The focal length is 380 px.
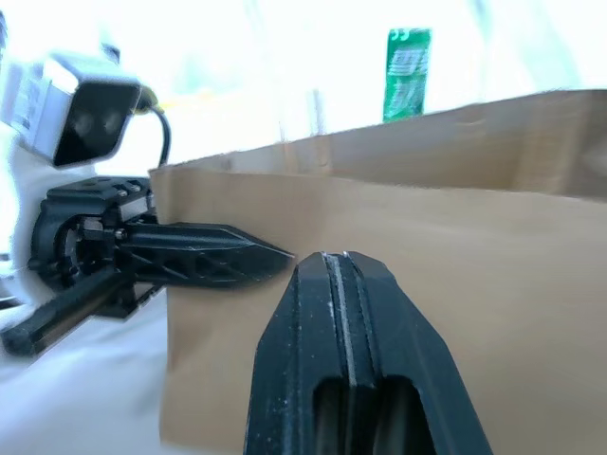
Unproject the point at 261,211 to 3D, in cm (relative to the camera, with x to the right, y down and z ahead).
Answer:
(-1.4, -0.6, 14.0)

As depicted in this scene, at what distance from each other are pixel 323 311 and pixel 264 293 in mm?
75

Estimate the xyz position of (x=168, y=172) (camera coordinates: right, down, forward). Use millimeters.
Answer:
(-48, -21, 139)

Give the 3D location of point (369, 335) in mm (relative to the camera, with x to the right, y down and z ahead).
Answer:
(12, 18, 63)

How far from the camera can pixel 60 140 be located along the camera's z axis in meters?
0.136

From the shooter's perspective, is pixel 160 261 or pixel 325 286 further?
pixel 160 261

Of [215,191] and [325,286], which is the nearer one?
[325,286]

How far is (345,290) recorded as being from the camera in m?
0.073

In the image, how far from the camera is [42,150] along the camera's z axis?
0.138 m

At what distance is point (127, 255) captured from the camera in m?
0.148

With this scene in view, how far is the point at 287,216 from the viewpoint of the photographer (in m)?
0.138

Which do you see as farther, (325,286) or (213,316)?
(213,316)

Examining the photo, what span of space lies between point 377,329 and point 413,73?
43.6 centimetres

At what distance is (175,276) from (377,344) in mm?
97

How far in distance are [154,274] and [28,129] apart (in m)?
0.069

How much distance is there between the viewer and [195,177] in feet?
0.457

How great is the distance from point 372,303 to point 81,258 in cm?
13.5

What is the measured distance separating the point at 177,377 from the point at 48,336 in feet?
0.156

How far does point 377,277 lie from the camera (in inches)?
2.98

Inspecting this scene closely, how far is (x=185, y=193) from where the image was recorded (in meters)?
0.141

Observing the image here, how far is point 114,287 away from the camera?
150 mm
